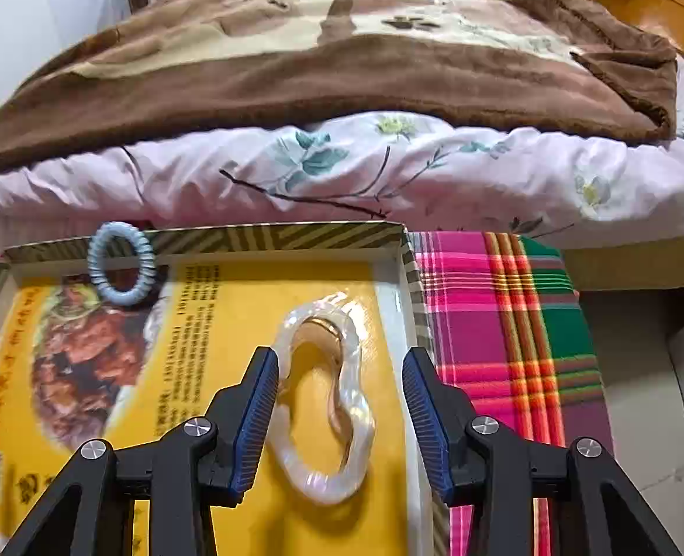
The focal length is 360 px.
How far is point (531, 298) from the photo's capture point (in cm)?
20.7

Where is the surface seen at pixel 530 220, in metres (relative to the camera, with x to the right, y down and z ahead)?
(0.226, -0.068, 0.385)

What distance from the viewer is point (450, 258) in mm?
226

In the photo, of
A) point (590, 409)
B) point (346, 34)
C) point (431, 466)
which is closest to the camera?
point (431, 466)

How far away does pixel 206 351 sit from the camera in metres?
0.19

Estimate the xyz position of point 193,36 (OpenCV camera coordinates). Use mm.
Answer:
(-314, -507, 586)

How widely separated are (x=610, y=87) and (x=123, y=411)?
0.94m

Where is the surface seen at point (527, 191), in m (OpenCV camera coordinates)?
(0.214, -0.098, 0.367)

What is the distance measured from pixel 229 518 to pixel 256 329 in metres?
0.10

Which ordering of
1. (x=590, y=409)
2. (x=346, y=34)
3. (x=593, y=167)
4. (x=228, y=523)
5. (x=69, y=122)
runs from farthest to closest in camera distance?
1. (x=346, y=34)
2. (x=69, y=122)
3. (x=593, y=167)
4. (x=590, y=409)
5. (x=228, y=523)

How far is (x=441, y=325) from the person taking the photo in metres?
0.20

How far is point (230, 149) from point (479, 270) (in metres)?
0.30

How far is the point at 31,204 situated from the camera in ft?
1.25

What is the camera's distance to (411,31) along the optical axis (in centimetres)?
63.4

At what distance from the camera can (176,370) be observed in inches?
7.16

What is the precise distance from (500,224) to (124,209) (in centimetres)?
46.5

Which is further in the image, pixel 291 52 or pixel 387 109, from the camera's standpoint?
pixel 291 52

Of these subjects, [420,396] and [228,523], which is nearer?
[420,396]

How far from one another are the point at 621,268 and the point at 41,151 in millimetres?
952

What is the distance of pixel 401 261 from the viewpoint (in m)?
0.20

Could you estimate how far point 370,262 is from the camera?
21.7 centimetres

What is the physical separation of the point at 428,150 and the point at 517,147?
0.12m

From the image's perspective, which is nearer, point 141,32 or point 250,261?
point 250,261
